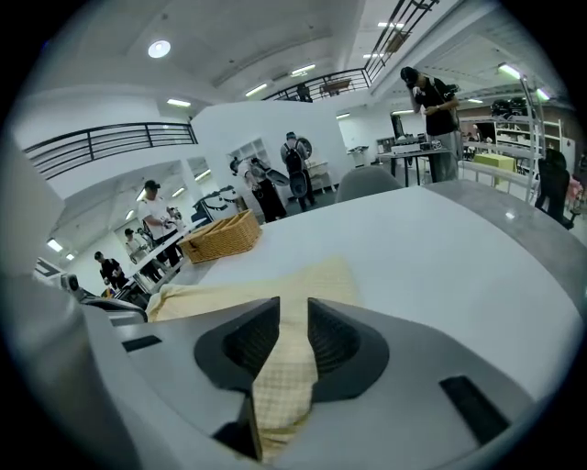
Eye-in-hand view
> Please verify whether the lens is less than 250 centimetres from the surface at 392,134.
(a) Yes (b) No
b
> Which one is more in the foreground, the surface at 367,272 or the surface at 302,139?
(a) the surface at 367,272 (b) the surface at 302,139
a
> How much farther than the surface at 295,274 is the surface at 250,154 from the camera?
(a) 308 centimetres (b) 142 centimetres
a
